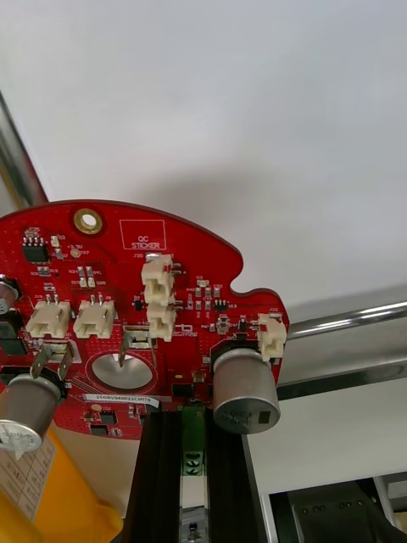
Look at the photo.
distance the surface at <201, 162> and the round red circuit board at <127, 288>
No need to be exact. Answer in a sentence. The distance from the surface at <201, 162> to the round red circuit board at <127, 288> is 69 mm.
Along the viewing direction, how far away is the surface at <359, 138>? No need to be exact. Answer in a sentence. From the lens, the surface at <359, 138> is about 132 mm away.
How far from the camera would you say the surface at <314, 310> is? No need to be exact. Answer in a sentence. The distance between the lens and the surface at <314, 310> is 172 mm.
